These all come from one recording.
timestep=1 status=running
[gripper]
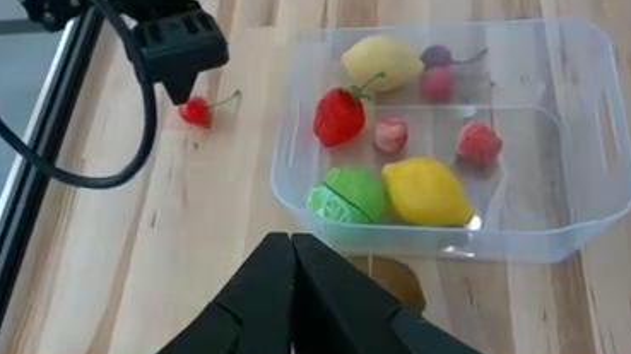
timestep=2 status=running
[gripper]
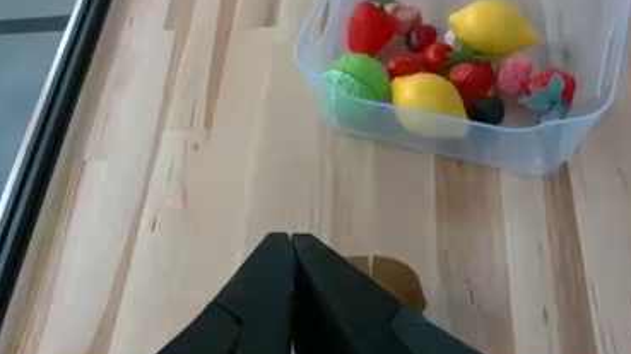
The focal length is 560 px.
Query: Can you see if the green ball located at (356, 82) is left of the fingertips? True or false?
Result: false
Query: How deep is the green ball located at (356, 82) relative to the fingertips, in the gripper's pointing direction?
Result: 31.1cm
